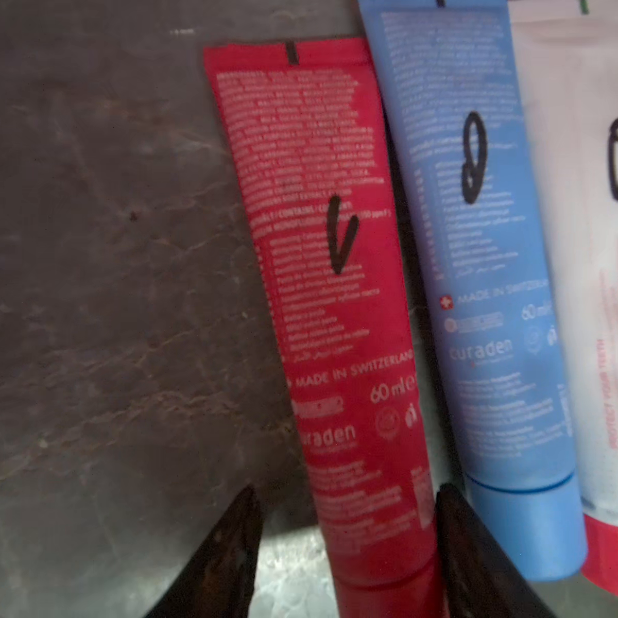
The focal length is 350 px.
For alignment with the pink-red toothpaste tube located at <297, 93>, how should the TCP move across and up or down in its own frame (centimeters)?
The in-plane displacement from the gripper axis to the pink-red toothpaste tube located at <297, 93> amounts to 1.3 centimeters left and 9.4 centimeters up.
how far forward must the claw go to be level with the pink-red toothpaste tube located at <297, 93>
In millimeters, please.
To be level with the pink-red toothpaste tube located at <297, 93>, the gripper must still advance 41 millimeters.
